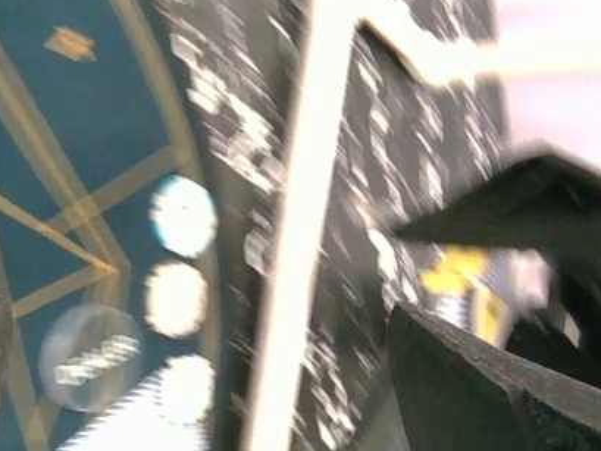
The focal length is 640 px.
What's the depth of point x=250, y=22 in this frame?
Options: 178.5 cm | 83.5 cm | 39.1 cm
39.1 cm
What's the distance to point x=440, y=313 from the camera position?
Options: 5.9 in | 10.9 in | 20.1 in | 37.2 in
10.9 in
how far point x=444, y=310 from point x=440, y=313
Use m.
0.002 m
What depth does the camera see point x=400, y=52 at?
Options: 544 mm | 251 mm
544 mm
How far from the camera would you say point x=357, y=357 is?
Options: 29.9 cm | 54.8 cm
54.8 cm
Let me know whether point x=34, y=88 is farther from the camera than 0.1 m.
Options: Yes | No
Yes
